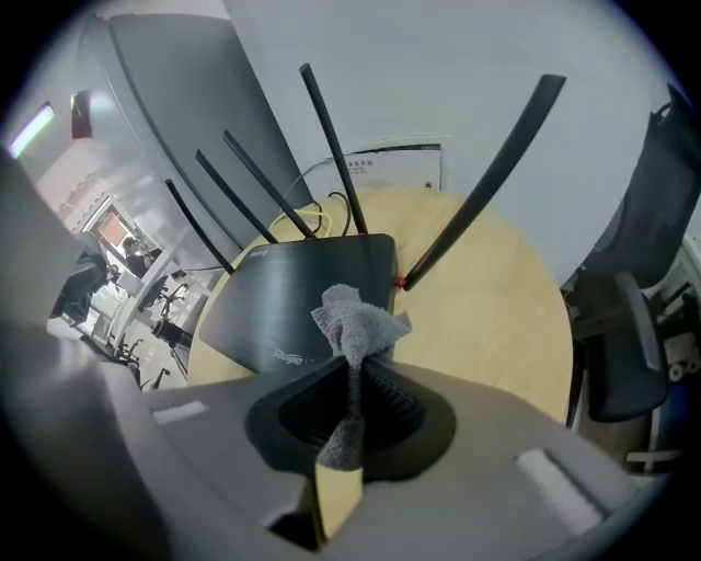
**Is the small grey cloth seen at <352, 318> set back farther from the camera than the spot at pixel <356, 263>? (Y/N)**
N

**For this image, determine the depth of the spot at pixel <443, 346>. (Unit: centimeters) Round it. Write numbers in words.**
fourteen centimetres

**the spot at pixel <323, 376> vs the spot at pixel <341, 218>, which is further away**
the spot at pixel <341, 218>

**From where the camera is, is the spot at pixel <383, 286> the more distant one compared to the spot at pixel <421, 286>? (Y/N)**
N

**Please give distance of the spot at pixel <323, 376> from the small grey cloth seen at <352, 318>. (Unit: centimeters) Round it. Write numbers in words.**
four centimetres

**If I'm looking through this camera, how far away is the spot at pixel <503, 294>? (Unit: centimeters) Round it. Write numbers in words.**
fifteen centimetres

